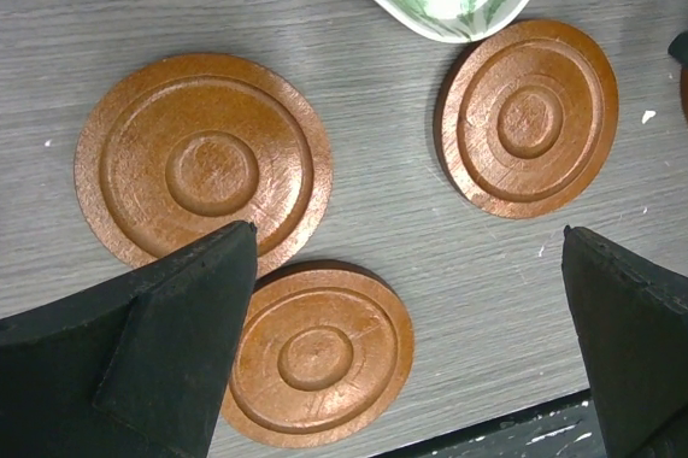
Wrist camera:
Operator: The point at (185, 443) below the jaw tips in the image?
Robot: yes
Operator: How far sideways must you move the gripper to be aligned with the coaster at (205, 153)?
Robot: left: 93mm
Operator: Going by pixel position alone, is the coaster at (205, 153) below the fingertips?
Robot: no
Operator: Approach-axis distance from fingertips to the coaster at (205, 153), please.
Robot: 75mm
